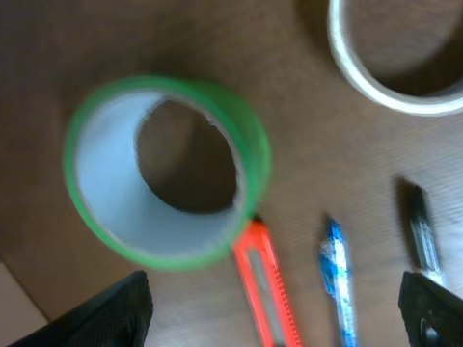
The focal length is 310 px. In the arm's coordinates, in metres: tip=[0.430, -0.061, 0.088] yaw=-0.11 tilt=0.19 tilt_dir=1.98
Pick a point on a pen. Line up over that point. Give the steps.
Pen: at (333, 247)
Spot straight below the gripper: (294, 189)
Error right in the image ~ 0.024 m
Error up in the image ~ -0.036 m
Image right, in the arm's axes = (cos(yaw), sin(yaw)) = (cos(-0.11), sin(-0.11)) = (0.994, -0.110)
Image up, in the arm's axes = (-sin(yaw), cos(yaw)) = (0.110, 0.994)
Move = error right * image right + error up * image up = 0.024 * (0.994, -0.110) + (-0.036) * (0.110, 0.994) = (0.020, -0.038) m
Target = tip + move = (0.430, -0.061) + (0.020, -0.038) = (0.450, -0.099) m
Length of the move = sqrt(0.020**2 + (-0.038)**2) = 0.043 m
Already lined up (within 0.02 m)? 0.043 >= 0.02, so no
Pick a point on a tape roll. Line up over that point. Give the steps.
Tape roll: at (170, 239)
Spot straight below the gripper: (294, 189)
Error right in the image ~ -0.062 m
Error up in the image ~ -0.018 m
Image right, in the arm's axes = (cos(yaw), sin(yaw)) = (cos(-0.11), sin(-0.11)) = (0.994, -0.110)
Image up, in the arm's axes = (-sin(yaw), cos(yaw)) = (0.110, 0.994)
Move = error right * image right + error up * image up = -0.062 * (0.994, -0.110) + (-0.018) * (0.110, 0.994) = (-0.064, -0.011) m
Target = tip + move = (0.430, -0.061) + (-0.064, -0.011) = (0.366, -0.072) m
Length of the move = sqrt((-0.064)**2 + (-0.011)**2) = 0.065 m
Already lined up (within 0.02 m)? 0.065 >= 0.02, so no
